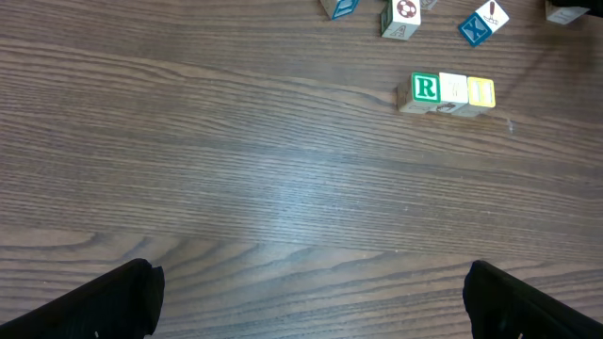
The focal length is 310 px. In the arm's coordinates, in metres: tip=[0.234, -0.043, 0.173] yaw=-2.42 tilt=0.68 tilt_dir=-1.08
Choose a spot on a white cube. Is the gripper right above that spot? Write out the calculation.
White cube: pixel (400, 14)
Going straight down, the gripper lands at: (263, 248)
Gap right in the picture: about 0.128 m
Gap up in the picture: about 0.229 m
Picture right, in the arm's axes = (cos(yaw), sin(yaw)) = (cos(-2.42), sin(-2.42)) = (-0.751, -0.661)
Picture up, in the arm's axes = (-sin(yaw), cos(yaw)) = (0.661, -0.751)
Move = gap right * picture right + gap up * picture up = 0.128 * (-0.751, -0.661) + 0.229 * (0.661, -0.751) = (0.055, -0.257) m
Target = tip + move = (0.234, -0.043) + (0.055, -0.257) = (0.289, -0.300) m
Distance to move = sqrt(0.055^2 + (-0.257)^2) = 0.263 m
Lined up (within 0.02 m)? 0.263 >= 0.02, so no
